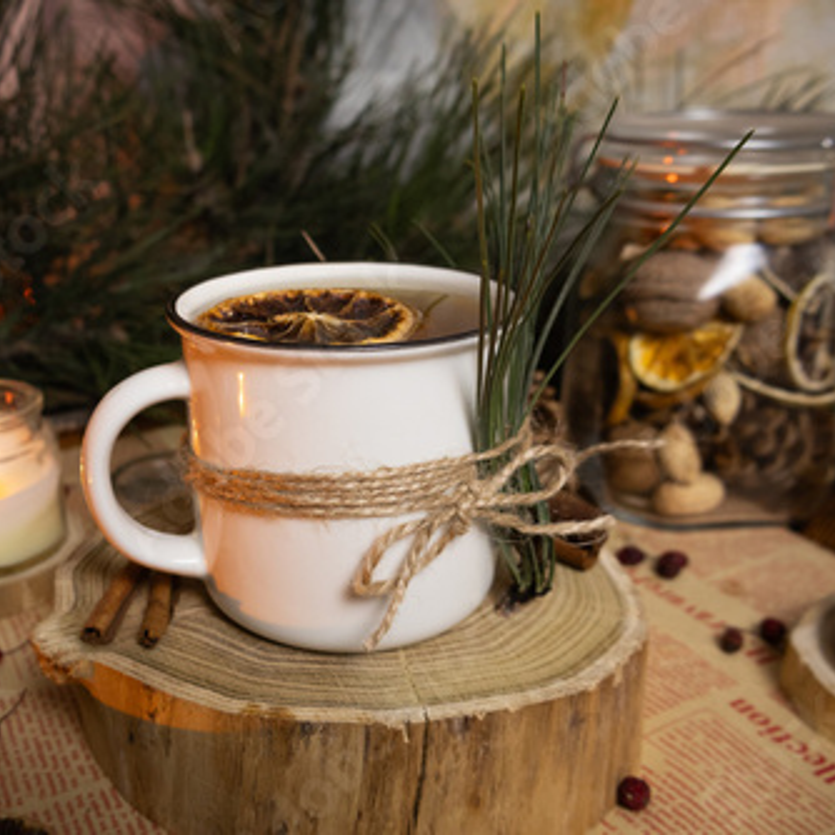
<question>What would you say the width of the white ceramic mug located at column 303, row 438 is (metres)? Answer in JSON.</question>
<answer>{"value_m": 0.092}</answer>
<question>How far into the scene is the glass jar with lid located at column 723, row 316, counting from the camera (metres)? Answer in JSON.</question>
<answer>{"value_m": 0.391}</answer>
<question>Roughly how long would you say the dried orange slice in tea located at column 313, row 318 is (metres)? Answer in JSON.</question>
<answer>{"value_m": 0.054}</answer>
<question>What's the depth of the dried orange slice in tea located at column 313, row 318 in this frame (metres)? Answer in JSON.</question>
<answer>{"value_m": 0.263}</answer>
